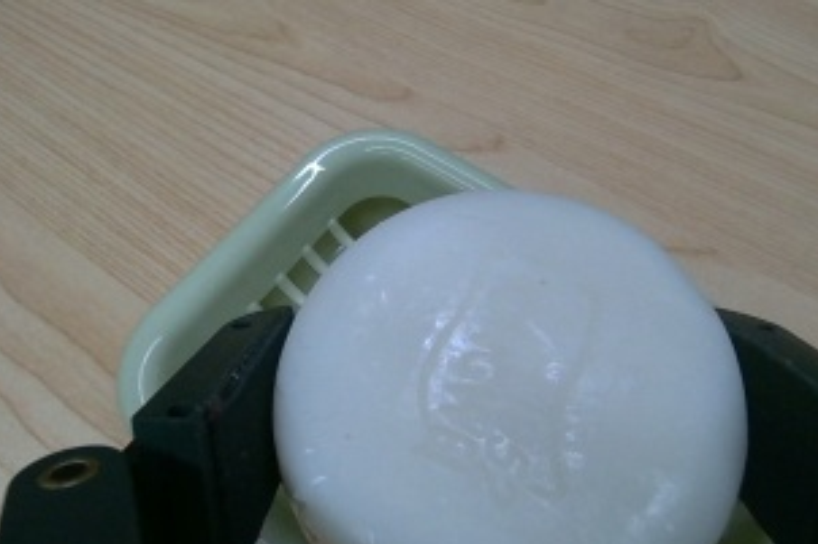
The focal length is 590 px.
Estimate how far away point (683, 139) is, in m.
0.169
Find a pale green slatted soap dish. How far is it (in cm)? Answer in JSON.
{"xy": [372, 171], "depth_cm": 13.2}
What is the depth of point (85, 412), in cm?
14.1
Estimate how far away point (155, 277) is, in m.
0.155
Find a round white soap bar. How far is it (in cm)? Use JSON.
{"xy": [513, 410], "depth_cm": 7.2}
